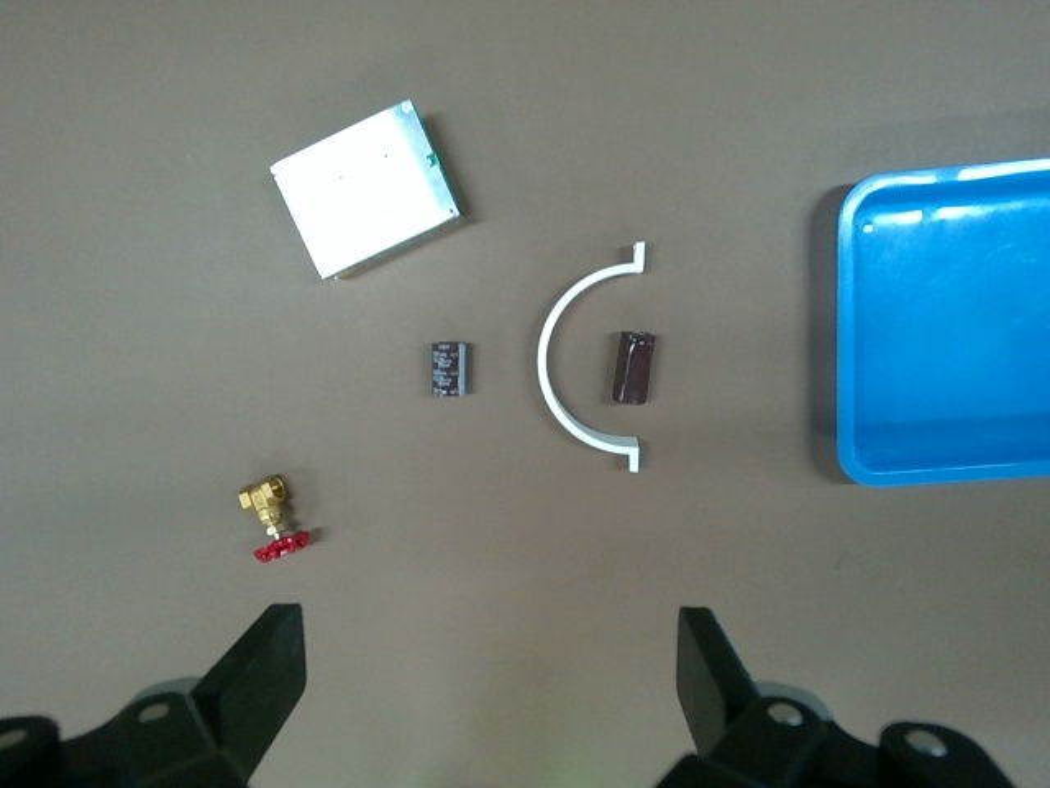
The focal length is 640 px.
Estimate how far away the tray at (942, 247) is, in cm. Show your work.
Physical size: about 26.2 cm
Opposite edges: (943, 169), (943, 481)
Size in the image = 481 - 169 = 312 px
Depth = focal length * physical size / size in the image = 640 * 26.2 / 312 = 53.7 cm
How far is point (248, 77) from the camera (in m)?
0.543
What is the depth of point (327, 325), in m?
0.580
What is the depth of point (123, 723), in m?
0.102
